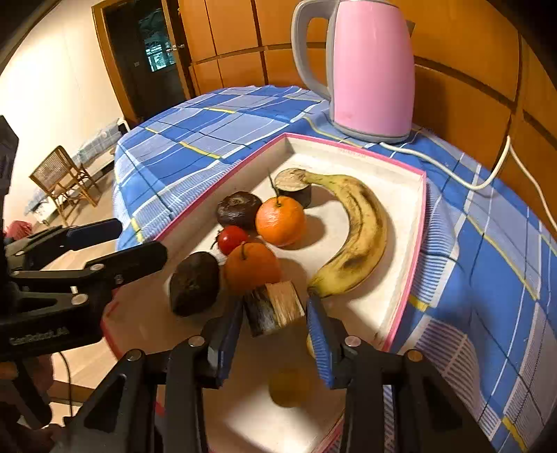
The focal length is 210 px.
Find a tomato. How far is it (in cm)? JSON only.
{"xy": [232, 239], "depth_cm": 16.2}
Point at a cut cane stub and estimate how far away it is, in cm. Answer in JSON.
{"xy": [294, 186], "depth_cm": 18.6}
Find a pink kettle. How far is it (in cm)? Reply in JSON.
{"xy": [369, 70], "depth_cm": 19.4}
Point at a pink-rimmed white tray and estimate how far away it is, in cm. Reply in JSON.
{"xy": [411, 265], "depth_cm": 12.4}
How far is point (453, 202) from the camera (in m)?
0.186
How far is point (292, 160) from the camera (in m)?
0.260
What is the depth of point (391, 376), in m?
0.059
